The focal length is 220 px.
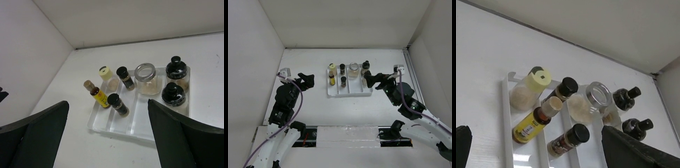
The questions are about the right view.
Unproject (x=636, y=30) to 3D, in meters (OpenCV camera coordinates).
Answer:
(0.236, -0.183, 0.812)

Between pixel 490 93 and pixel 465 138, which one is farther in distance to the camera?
pixel 490 93

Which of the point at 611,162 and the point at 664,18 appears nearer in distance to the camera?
the point at 611,162

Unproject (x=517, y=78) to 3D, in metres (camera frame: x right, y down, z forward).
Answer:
(-0.124, -0.014, 0.530)

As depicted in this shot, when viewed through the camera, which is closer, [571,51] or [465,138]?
[465,138]

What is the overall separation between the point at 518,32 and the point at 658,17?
46.5 centimetres

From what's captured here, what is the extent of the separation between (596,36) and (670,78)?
43.9 cm

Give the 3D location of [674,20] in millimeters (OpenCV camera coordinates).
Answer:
(355, -211, 802)

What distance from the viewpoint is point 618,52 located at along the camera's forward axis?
2.918 ft

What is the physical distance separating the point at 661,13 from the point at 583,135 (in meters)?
0.544

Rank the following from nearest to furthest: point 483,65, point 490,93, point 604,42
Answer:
point 490,93 → point 483,65 → point 604,42

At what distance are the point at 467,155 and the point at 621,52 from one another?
2.698ft

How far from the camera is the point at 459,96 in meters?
0.430

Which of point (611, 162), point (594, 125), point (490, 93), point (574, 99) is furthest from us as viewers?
point (594, 125)

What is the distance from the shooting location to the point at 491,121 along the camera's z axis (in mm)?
441

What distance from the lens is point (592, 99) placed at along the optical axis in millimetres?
509

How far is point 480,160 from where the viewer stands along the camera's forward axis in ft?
1.257

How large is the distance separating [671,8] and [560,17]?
35.5 centimetres

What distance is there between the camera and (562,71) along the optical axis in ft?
2.181

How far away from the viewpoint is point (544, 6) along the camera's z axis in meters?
0.666

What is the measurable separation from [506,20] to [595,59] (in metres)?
0.336

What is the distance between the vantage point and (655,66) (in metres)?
1.003

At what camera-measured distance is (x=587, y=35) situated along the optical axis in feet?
2.583
